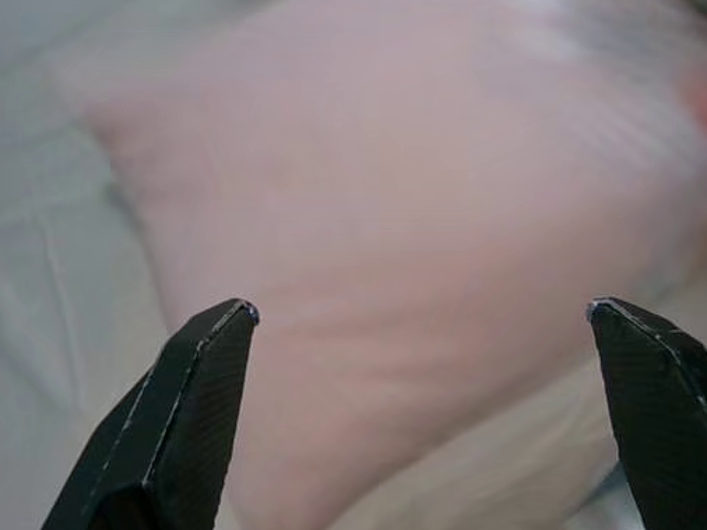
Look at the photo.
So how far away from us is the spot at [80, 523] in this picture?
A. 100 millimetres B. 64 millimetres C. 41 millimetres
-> B
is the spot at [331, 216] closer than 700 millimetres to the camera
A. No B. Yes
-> B
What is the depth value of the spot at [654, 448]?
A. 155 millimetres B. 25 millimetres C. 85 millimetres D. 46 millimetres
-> C
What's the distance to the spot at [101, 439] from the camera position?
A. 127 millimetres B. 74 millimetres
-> B
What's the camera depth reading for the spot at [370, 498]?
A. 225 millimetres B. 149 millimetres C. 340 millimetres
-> C
